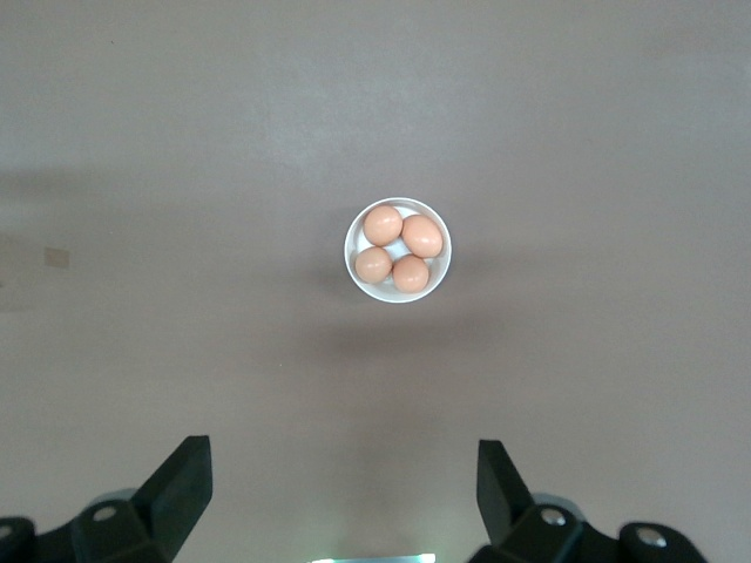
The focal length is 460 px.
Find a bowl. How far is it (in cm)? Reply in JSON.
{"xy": [384, 292], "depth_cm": 52.2}
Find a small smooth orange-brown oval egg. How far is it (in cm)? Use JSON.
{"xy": [381, 228], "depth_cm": 49.9}
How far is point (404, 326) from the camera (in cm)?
57.8
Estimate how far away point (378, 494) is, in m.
0.63
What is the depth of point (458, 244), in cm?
55.3
